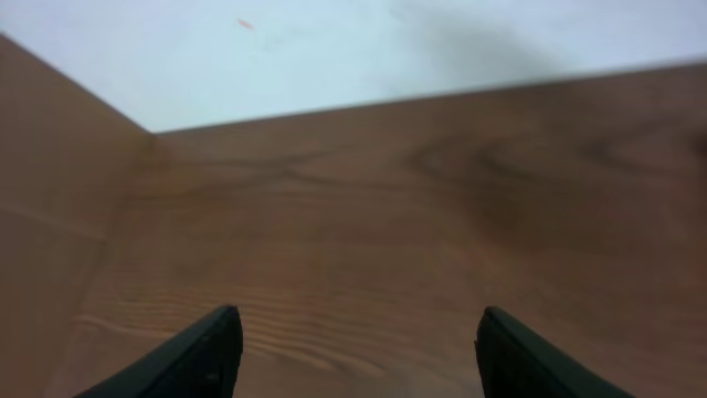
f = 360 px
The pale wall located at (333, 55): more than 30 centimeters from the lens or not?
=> Yes.
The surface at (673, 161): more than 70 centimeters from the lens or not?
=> No.
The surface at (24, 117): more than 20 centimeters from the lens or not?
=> Yes.
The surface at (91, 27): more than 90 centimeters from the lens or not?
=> No.
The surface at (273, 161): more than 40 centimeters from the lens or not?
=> Yes.
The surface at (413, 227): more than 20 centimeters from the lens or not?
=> Yes.
